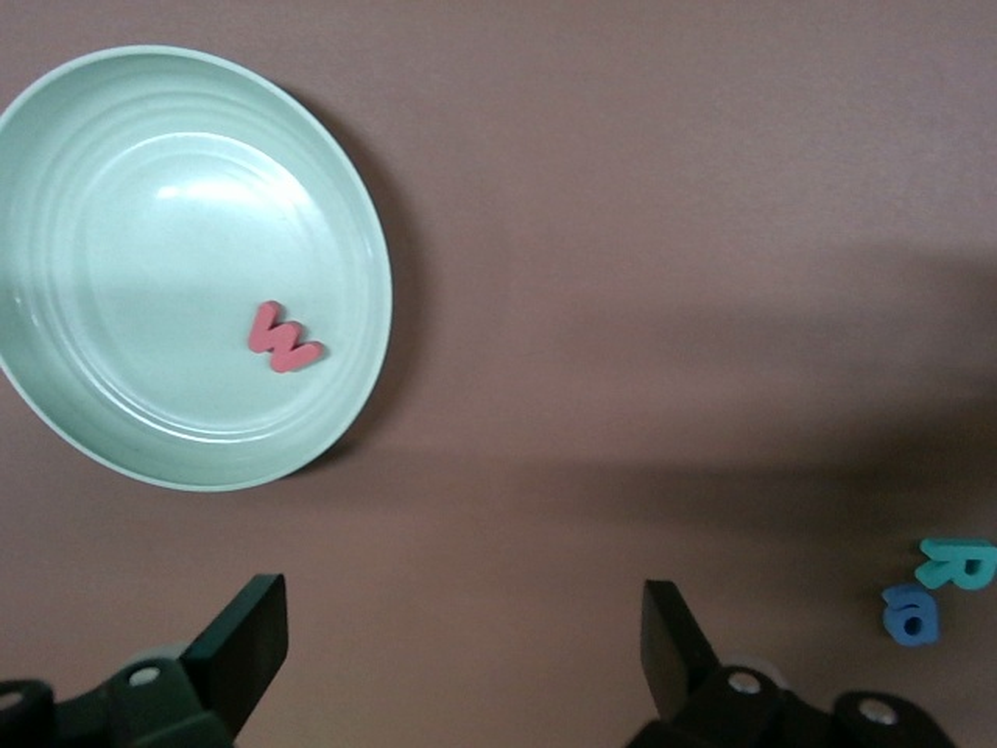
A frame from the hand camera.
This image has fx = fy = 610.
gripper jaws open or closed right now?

Open

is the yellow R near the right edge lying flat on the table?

The R near the right edge is teal, not yellow, and it looks to be lying flat on the table.

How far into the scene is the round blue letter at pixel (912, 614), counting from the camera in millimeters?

316 mm.

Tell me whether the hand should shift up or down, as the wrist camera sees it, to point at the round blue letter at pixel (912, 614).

Down.

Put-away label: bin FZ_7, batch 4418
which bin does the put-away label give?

The label gives bin FZ_7.

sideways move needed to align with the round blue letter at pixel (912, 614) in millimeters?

Right 226 mm.

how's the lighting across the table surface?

It's uneven, with a soft dark shadow over the right side and a glare spot on the dish.

